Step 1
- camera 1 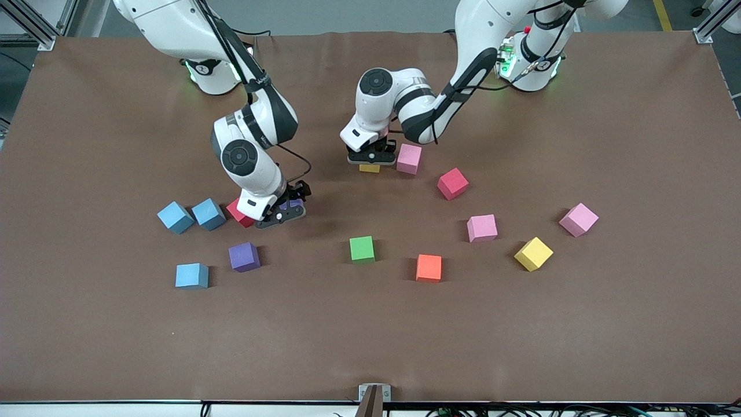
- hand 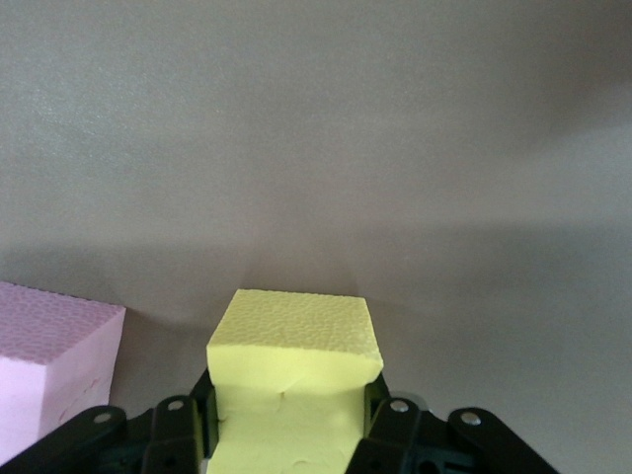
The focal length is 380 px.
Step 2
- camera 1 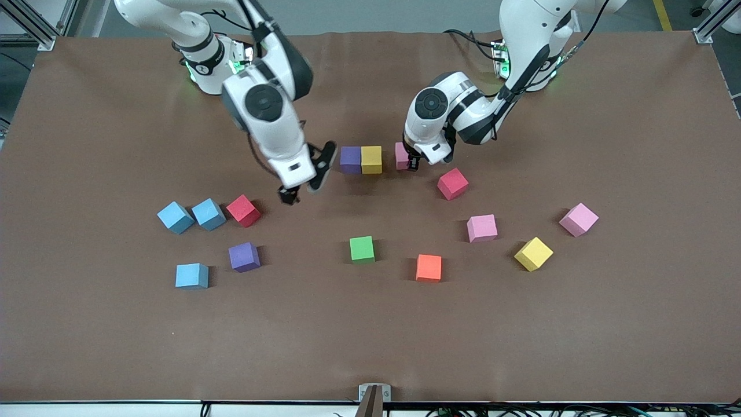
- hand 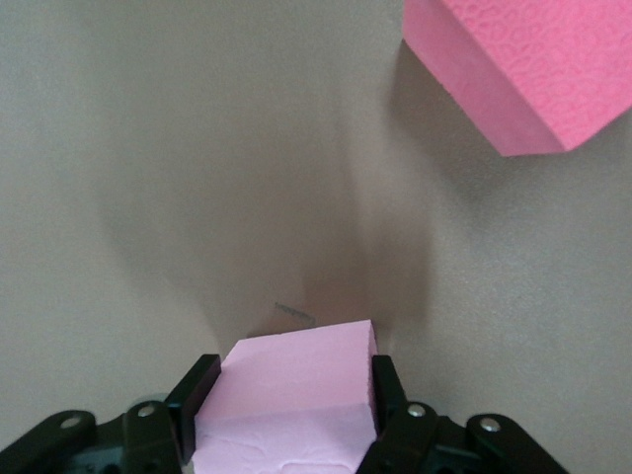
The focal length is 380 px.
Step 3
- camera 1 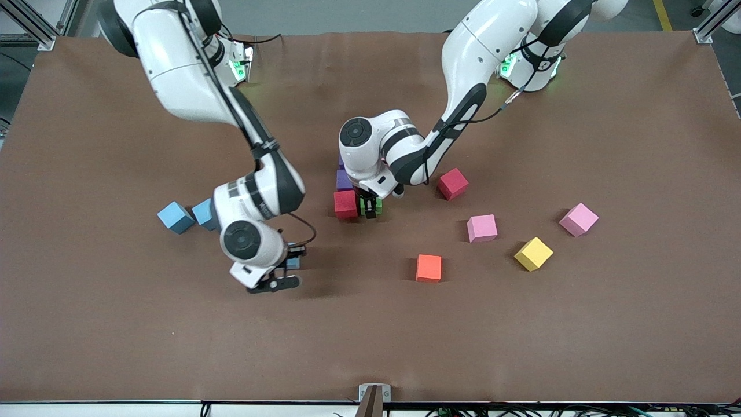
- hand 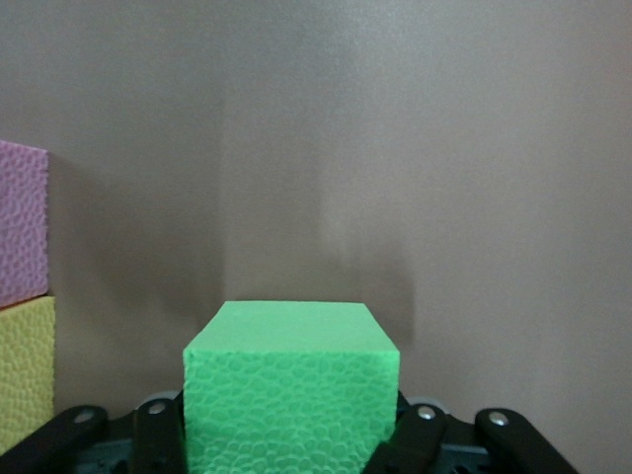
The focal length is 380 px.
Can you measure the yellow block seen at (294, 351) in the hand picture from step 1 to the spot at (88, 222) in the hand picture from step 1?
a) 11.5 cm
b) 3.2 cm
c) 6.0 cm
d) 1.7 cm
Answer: a
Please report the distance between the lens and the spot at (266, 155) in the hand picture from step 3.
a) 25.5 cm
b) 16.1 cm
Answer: b
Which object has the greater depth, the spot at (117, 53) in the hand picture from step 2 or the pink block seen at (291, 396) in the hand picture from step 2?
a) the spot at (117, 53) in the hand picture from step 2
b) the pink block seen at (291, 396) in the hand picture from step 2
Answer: a
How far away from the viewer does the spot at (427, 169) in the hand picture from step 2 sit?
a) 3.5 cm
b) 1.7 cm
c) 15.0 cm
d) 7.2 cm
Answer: c
